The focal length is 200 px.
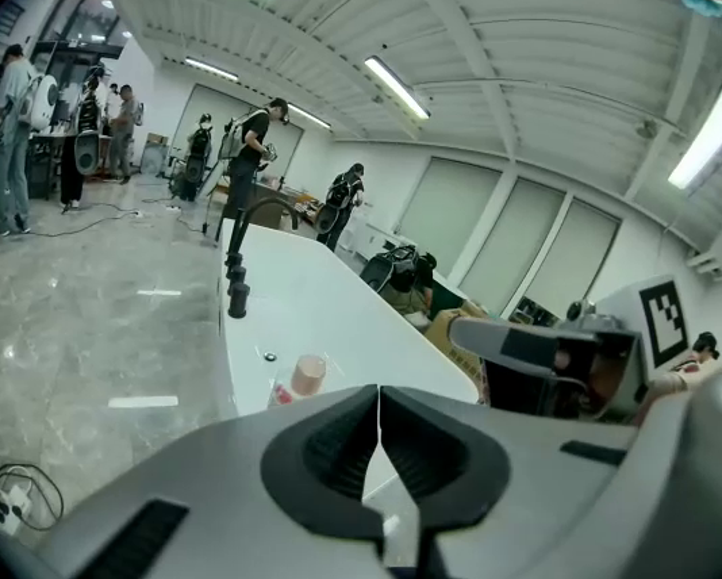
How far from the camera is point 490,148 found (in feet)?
8.320

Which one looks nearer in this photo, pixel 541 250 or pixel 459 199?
pixel 541 250

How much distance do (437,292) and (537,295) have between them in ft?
5.007

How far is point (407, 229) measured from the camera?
396.9 cm

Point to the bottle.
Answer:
(307, 376)

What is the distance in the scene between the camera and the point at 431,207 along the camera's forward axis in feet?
11.837

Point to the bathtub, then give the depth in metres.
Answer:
(340, 333), 0.660 metres

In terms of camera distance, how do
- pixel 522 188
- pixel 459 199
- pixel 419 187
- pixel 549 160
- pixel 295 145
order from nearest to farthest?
pixel 549 160 → pixel 522 188 → pixel 459 199 → pixel 419 187 → pixel 295 145

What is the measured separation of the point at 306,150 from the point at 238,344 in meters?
6.106

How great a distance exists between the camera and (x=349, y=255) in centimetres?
421.3

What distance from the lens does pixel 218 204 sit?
3537mm

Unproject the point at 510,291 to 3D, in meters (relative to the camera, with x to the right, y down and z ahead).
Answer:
(2.255, 0.040, 2.630)

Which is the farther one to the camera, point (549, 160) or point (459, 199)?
point (459, 199)

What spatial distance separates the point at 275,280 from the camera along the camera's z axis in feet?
2.572

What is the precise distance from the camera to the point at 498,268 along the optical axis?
9.093 feet

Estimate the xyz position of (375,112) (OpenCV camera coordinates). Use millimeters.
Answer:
(227, -3714, 3469)

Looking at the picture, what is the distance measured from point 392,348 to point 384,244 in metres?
3.096

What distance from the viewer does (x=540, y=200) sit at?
90.24 inches

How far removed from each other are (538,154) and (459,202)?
153.8 centimetres
